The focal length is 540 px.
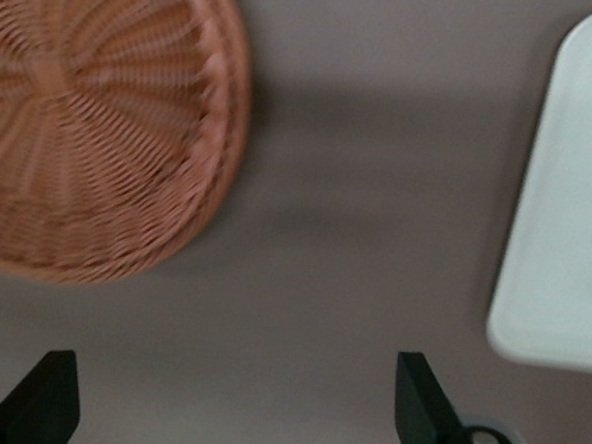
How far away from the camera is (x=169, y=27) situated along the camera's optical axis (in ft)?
1.17

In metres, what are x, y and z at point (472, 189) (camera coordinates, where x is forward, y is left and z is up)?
(0.395, -0.128, 0.024)

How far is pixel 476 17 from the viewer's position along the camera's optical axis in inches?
13.66

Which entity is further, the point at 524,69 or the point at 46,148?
the point at 46,148

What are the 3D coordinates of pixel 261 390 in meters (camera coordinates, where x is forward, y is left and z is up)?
(0.488, 0.031, -0.148)

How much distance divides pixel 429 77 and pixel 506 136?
0.225 ft

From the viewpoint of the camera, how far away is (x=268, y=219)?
419 mm

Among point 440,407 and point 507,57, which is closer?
point 440,407

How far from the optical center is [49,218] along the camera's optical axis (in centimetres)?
41.7

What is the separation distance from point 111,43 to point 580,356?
0.43 metres

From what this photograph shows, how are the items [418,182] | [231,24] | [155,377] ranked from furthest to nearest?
[155,377] > [418,182] > [231,24]

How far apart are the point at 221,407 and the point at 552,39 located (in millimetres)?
400

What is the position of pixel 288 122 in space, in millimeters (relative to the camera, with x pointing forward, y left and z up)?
(386, 6, 72)

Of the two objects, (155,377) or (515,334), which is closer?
(515,334)

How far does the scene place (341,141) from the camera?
38.9cm

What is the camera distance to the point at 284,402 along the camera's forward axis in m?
0.49

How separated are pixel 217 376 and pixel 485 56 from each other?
0.34 m

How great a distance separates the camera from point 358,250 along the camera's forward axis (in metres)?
0.42

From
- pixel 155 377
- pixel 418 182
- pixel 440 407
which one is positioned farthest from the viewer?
pixel 155 377

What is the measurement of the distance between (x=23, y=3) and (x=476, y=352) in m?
0.43

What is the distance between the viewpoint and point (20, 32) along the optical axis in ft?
1.20

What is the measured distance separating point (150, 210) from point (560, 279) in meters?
0.31

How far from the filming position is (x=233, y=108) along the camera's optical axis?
329 mm
